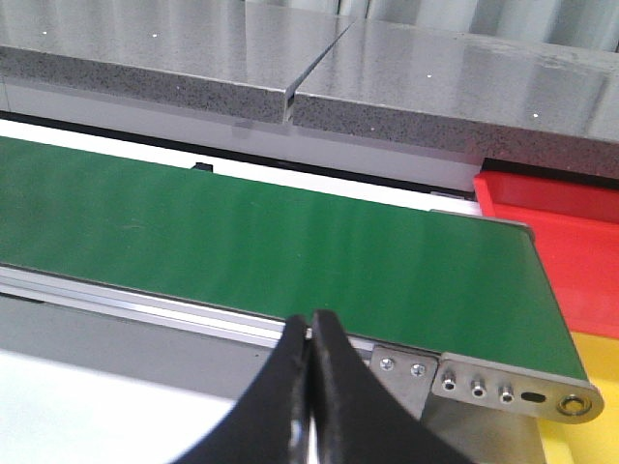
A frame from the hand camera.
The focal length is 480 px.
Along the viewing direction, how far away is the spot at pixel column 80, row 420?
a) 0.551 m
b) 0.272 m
b)
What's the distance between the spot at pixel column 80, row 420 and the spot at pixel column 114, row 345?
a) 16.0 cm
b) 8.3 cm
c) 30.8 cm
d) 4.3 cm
d)
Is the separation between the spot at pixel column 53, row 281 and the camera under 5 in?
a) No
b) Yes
a)
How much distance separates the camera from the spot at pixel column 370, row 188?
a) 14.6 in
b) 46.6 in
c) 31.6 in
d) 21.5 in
d)
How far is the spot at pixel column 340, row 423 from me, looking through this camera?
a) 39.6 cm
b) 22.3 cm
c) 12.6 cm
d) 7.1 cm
d)
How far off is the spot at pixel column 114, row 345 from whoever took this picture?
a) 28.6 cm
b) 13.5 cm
a)
